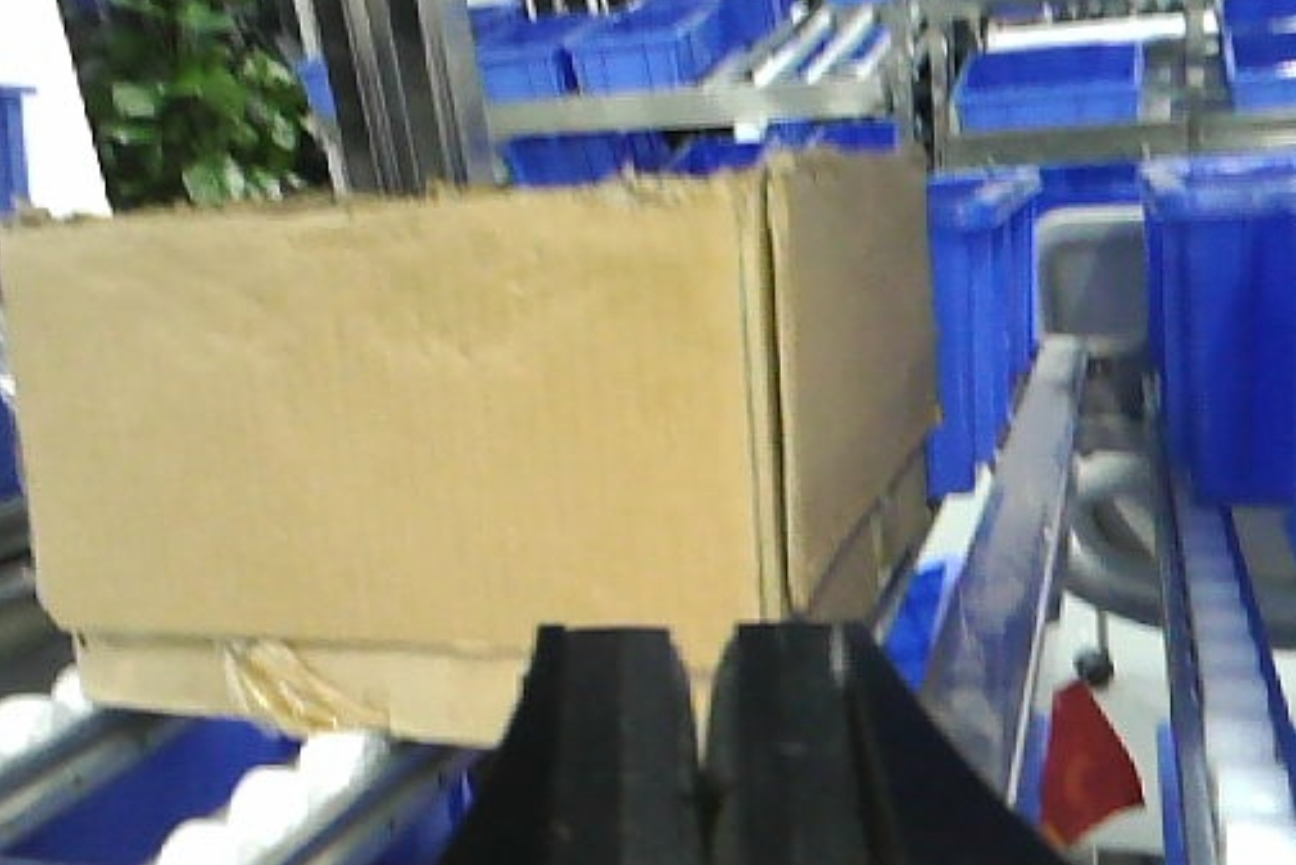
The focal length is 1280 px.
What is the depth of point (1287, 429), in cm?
68.0
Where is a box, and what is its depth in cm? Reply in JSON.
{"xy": [347, 445], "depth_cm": 44.9}
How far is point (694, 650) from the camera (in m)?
0.420
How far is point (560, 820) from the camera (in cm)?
8.9
